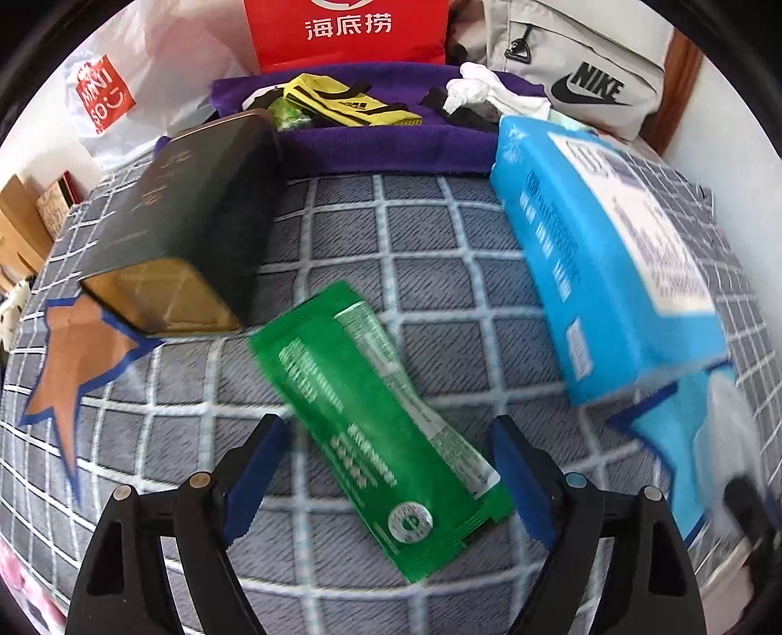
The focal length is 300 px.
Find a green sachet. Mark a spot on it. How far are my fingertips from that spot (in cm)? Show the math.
Where the fingertips would meet: pixel (385, 417), depth ≈ 13.1 cm
Green sachet: pixel (416, 483), depth ≈ 10.1 cm
Forward = object depth - fingertip depth = 10.1 - 13.1 = -3.0 cm
Right of the fingertips ≈ 1.1 cm
Down from the fingertips ≈ 1.8 cm
Distance = √(forward² + right² + down²) = √((-3.0)² + 1.1² + 1.8²) = 3.7 cm
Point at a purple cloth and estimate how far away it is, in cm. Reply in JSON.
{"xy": [435, 146], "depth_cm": 15.8}
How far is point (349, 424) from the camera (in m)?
0.110
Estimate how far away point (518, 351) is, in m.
0.129
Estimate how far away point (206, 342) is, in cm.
13.1
